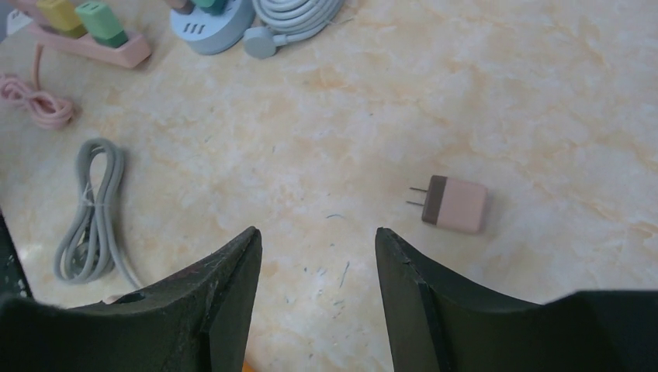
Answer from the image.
Tell me if the pink power strip is on the right or left side of the gripper as shown in the photo. Format: JSON
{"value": "left"}
which way from the jaws is the socket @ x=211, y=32 in the image, right or left? Format: JSON
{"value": "left"}
Would a 7 in forward shift leave the gripper's fingertips beyond the socket? Format: JSON
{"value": false}
Quick check: if the gripper pushes 20 in straight ahead, do the fingertips stop short of the pink power strip? Format: JSON
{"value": false}
